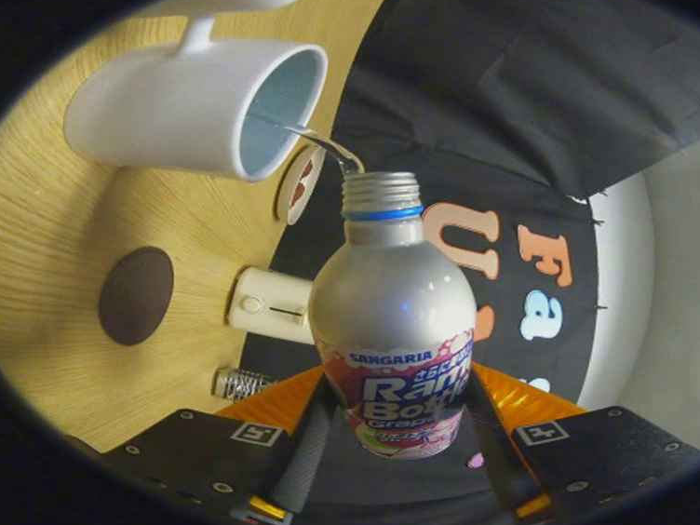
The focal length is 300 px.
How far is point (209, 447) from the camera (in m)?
0.059
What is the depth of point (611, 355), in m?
1.125
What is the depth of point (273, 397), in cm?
10.3
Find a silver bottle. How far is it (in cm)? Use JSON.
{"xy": [392, 302], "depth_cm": 9.1}
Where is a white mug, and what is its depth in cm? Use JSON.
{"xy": [194, 103], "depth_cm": 6.4}
